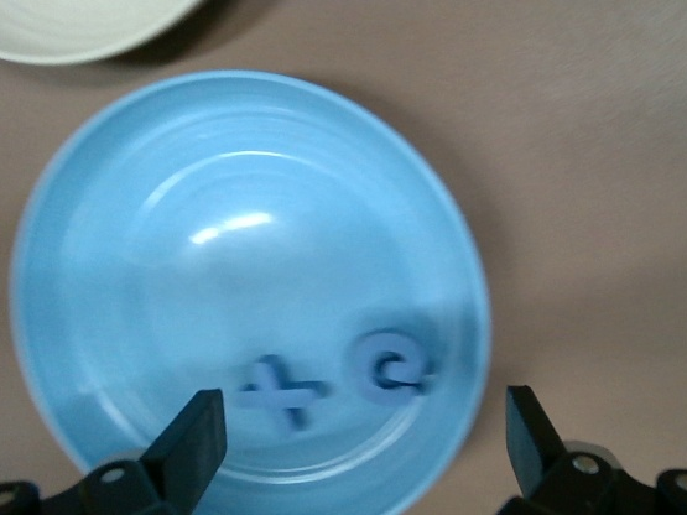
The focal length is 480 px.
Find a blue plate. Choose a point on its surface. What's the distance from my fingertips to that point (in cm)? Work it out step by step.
Where the fingertips would meet: pixel (367, 394), depth: about 16.4 cm
Blue plate: pixel (235, 233), depth: about 21.2 cm
Ahead = object depth - fingertip depth = 21.2 - 16.4 = 4.8 cm
Right of the fingertips: about -6.1 cm
Down from the fingertips: about -5.4 cm
Total distance = sqrt(ahead^2 + right^2 + down^2) = sqrt(4.8^2 + (-6.1)^2 + (-5.4)^2) = 9.5 cm
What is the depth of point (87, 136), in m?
0.188
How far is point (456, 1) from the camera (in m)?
0.193
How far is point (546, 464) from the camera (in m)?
0.112
